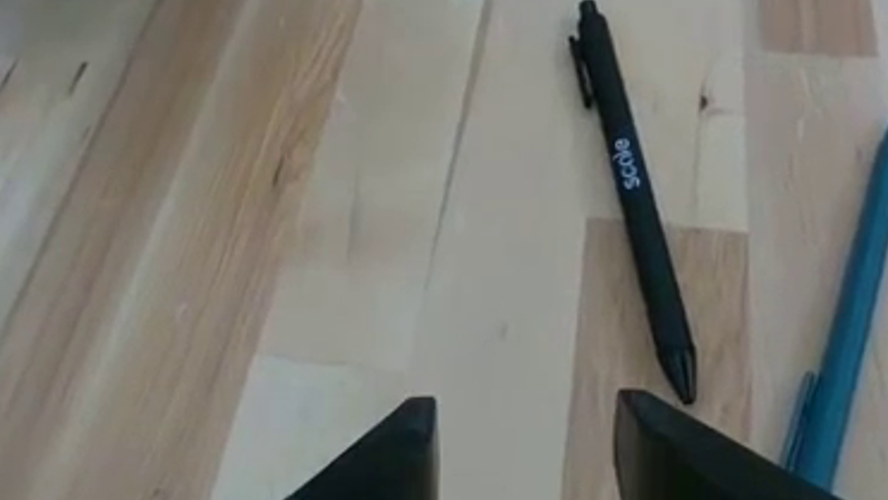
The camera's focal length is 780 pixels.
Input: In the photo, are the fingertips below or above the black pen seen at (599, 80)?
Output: Below
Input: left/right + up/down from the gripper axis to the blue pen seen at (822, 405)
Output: Right: 8.3 cm, down: 3.8 cm
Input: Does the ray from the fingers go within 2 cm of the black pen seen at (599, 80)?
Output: No
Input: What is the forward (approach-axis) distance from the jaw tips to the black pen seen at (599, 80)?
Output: 16.3 cm
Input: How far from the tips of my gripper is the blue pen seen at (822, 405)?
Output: 11.9 cm
